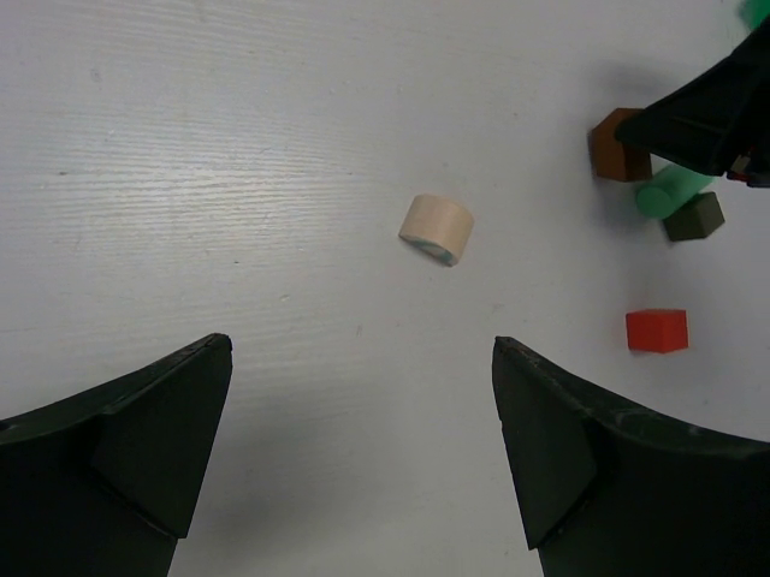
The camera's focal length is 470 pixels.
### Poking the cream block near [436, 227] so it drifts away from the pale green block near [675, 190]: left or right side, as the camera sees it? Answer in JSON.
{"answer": "right"}

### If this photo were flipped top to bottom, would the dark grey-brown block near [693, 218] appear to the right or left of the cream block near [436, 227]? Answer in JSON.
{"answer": "right"}

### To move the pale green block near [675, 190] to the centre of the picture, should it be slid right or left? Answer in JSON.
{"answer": "left"}

